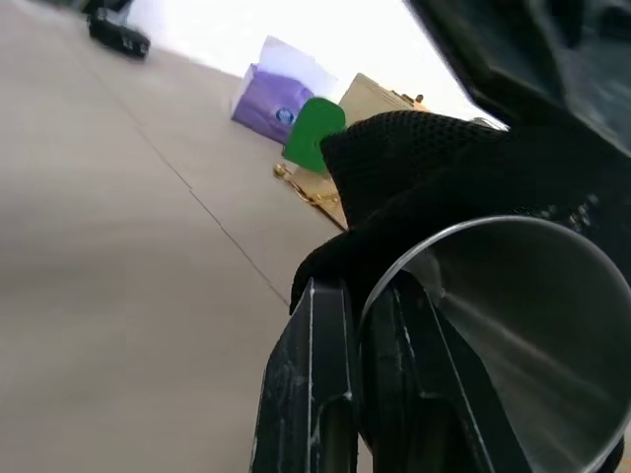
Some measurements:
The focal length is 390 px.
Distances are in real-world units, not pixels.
Operator: Please give distance of the spot at pixel (x=597, y=354) from the spot at pixel (x=340, y=250).
Robot: 2.3 inches.
Operator: I'd like the distance from the camera to the cup at (x=514, y=334).
Robot: 4.0 inches.
Operator: What's the range from the camera to the spot at pixel (x=358, y=138)?
Robot: 4.9 inches.
Operator: Estimate depth: the spot at pixel (x=340, y=250).
Robot: 3.2 inches.
Operator: Depth estimate for the spot at pixel (x=571, y=377), please.
Robot: 3.4 inches.
